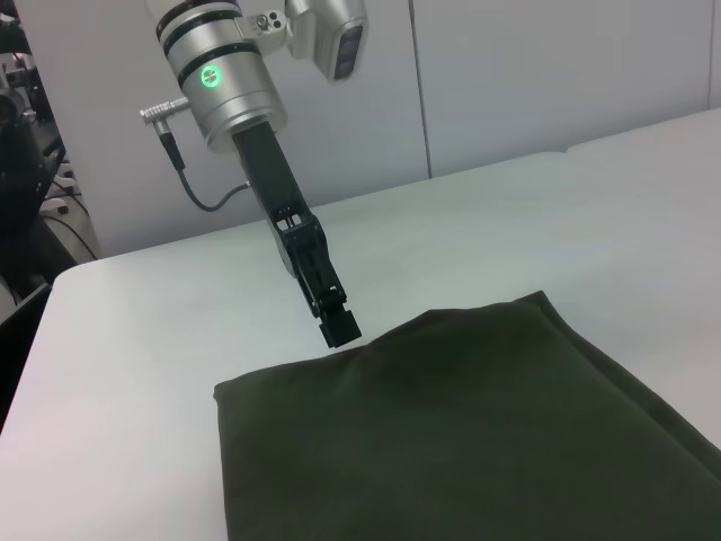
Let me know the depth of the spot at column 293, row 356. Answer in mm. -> About 489 millimetres from the camera.
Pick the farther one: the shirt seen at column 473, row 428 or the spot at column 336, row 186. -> The spot at column 336, row 186 sits farther back.
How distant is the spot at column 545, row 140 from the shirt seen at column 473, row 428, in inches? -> Looks like 22.8 inches.
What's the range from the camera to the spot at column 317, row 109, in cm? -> The depth is 78.4 centimetres.
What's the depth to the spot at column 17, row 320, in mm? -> Roughly 632 millimetres.
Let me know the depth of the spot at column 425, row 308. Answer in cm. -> That's 52.4 centimetres.
